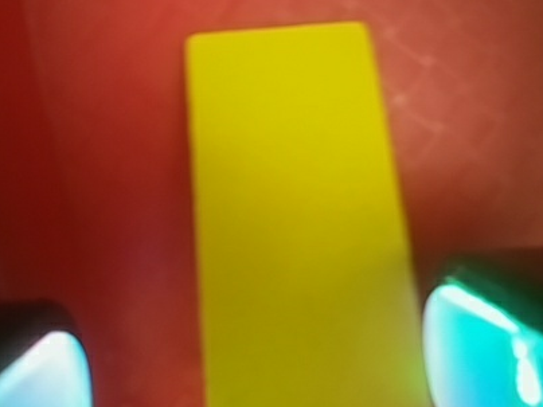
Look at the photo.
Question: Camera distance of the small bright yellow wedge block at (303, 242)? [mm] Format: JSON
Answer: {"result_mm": 77}

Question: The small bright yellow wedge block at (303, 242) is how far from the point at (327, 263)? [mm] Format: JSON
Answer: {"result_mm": 6}

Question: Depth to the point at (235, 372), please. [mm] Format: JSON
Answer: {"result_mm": 76}

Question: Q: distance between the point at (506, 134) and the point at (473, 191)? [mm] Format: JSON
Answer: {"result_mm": 13}

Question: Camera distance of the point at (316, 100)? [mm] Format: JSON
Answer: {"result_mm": 77}

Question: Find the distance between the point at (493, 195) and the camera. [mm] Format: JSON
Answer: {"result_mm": 89}

